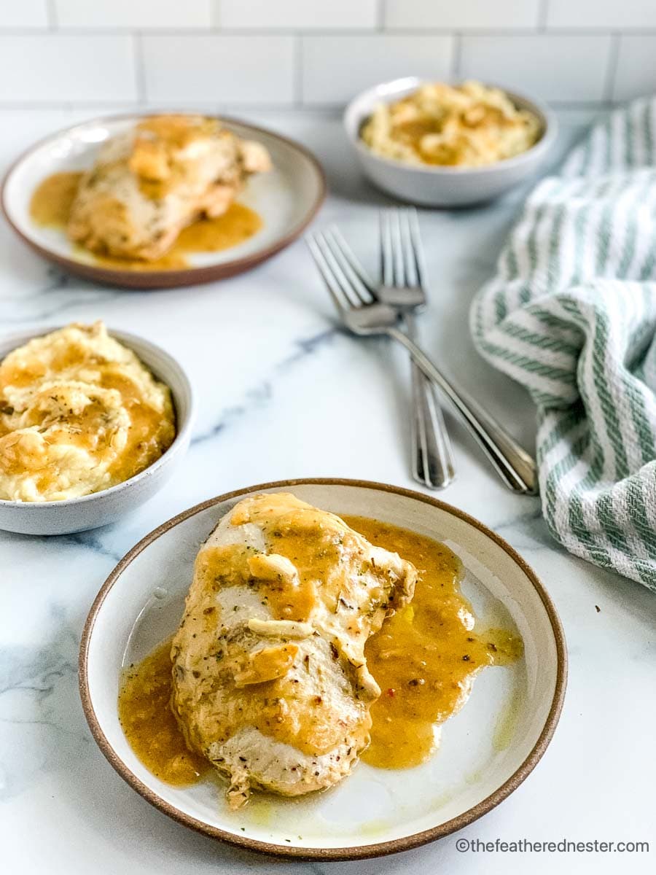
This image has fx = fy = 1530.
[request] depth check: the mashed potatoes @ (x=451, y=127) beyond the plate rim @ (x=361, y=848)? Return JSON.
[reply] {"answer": true}
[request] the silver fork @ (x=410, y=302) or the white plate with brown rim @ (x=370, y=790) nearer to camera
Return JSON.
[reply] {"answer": "white plate with brown rim"}
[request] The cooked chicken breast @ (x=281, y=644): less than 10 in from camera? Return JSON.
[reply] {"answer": false}
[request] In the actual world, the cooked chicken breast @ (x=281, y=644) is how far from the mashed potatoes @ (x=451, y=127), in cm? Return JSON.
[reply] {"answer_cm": 48.5}
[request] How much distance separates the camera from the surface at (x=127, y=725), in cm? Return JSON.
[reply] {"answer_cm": 65.2}
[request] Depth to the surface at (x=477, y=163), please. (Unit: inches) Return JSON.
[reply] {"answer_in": 39.3}
